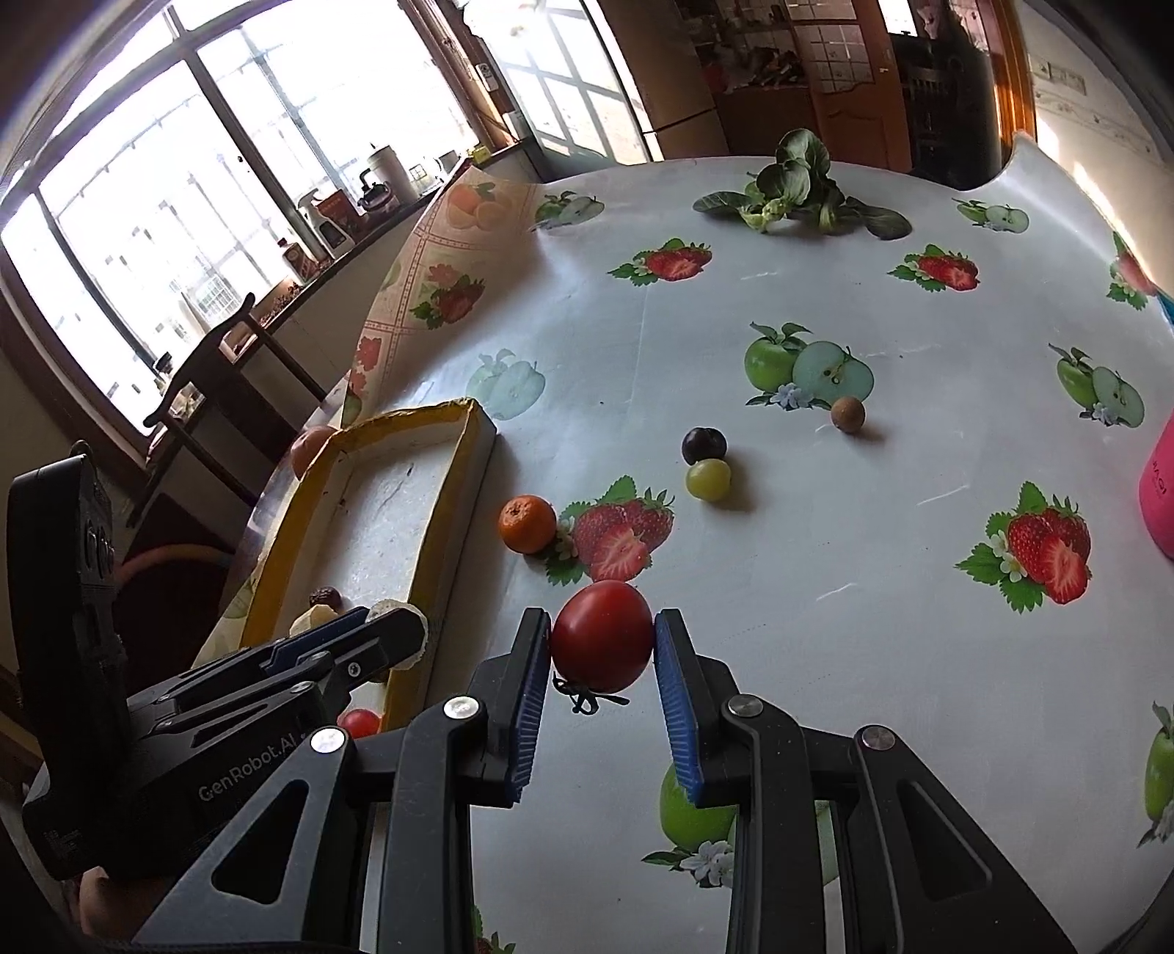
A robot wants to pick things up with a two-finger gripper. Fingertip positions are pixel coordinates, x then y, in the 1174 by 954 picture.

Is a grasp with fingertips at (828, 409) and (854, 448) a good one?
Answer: Yes

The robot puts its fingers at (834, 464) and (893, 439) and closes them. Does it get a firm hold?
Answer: No

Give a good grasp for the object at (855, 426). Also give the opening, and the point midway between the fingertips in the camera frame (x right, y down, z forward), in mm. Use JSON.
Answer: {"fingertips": [[816, 430], [875, 412]], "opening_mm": 42, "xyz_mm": [151, -51, 243]}

